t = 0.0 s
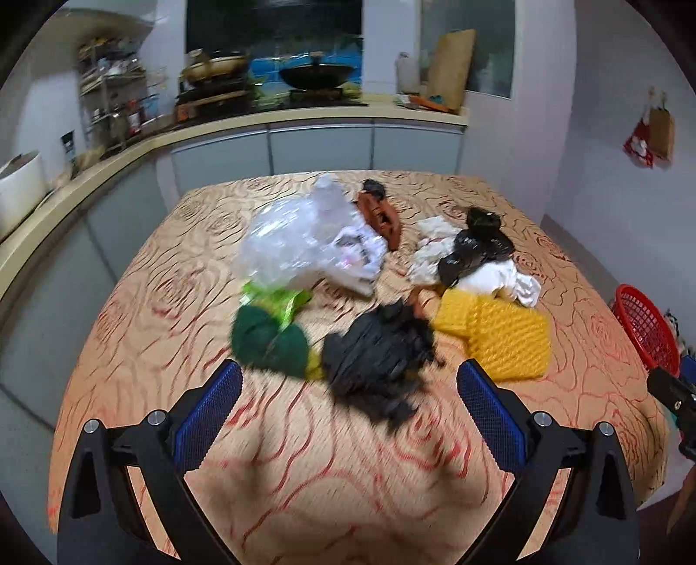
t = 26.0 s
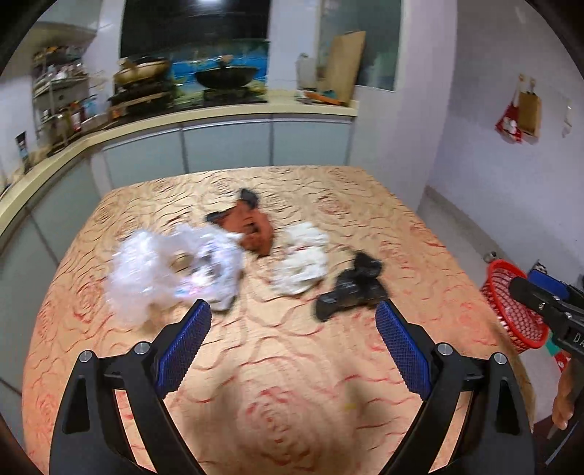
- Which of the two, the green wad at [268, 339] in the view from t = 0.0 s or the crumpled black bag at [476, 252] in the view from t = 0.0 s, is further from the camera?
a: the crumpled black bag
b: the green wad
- a: the crumpled black bag
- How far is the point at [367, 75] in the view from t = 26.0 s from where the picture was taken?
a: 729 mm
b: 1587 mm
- a: 729 mm
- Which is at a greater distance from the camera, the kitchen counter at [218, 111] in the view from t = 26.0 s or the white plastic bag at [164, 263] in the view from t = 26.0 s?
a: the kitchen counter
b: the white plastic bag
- a: the kitchen counter
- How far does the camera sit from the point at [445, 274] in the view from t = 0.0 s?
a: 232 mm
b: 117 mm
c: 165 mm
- a: 232 mm
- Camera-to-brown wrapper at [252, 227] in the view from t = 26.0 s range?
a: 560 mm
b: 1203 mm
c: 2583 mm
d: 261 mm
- d: 261 mm
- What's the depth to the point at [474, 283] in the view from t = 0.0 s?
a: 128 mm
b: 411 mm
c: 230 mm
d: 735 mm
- c: 230 mm
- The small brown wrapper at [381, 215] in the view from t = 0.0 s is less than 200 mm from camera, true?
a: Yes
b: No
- b: No
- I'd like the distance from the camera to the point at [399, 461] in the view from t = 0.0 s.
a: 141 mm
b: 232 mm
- a: 141 mm
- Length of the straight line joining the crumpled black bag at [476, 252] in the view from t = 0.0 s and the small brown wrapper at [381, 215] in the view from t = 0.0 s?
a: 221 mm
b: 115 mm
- b: 115 mm
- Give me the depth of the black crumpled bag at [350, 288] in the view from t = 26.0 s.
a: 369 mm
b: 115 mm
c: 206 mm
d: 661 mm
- c: 206 mm
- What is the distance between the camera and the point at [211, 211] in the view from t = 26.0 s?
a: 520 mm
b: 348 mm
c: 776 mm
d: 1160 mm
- b: 348 mm
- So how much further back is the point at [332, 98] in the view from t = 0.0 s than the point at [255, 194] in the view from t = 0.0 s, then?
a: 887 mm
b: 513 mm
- b: 513 mm
